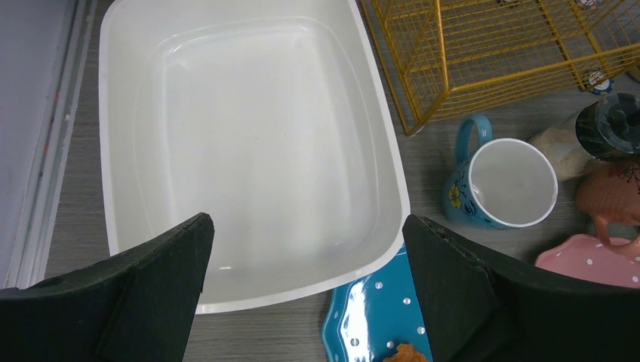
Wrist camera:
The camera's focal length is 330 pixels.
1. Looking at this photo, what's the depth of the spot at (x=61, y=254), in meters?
0.359 m
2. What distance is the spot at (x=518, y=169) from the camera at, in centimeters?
31.9 cm
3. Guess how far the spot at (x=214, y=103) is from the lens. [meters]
0.406 m
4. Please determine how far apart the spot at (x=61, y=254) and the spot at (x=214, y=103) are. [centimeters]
24.2 cm
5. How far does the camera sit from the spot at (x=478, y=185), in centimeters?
37.8 cm
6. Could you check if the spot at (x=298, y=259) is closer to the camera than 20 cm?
No
